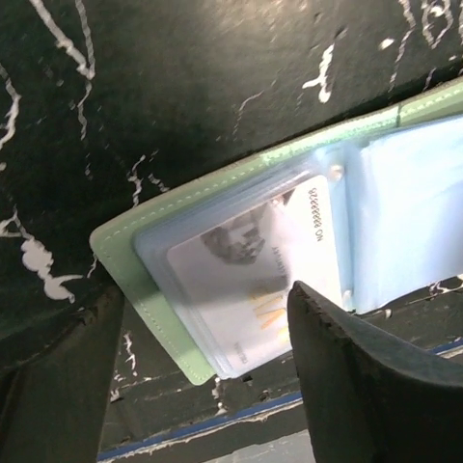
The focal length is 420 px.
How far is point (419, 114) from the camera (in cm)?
12.6
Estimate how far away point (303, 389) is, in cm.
12.0
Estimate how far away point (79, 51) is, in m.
0.095
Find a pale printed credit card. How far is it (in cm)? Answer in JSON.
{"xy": [239, 264], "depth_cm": 13.9}
